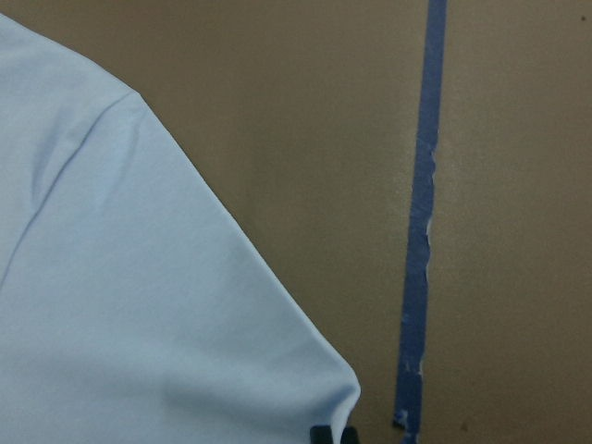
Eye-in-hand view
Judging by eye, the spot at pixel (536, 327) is 172 mm from the camera.
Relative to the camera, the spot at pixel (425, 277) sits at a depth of 185 mm.
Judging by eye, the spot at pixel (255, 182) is 214 mm from the camera.
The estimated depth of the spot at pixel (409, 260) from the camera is 189 mm.
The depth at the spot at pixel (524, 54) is 225 mm.
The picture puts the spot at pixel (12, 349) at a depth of 194 mm.
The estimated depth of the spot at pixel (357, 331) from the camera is 180 mm.
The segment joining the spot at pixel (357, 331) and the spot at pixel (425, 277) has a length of 38 mm.
